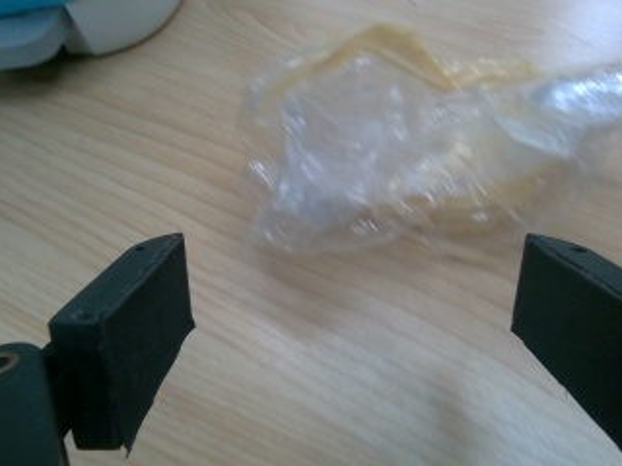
What's the 3D distance the surface at (407, 307) to the surface at (527, 356), in centimetres? Roughly is fine. Just the number.

4

Would you say the surface at (527, 356) sits under 33 cm away from the camera?

Yes

Is the surface at (103, 366) in excess of 10 cm from the lens?

No

Measure how far the surface at (391, 265) and the surface at (385, 350) are from each other. [centimetres] Roughly is fine. Just the number.

3

What's the length of the vector from the surface at (144, 395) to the surface at (152, 171), in centimetres? Roughly is fine. Just the number.

14

